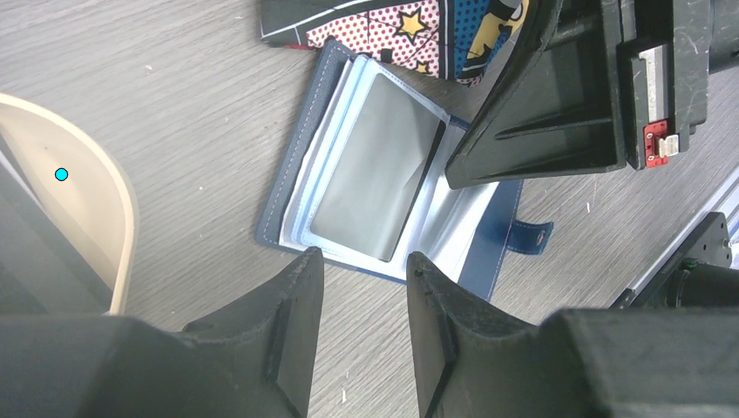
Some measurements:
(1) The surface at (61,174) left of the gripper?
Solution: Yes
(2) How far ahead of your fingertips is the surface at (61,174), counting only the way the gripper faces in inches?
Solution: Roughly 0.7 inches
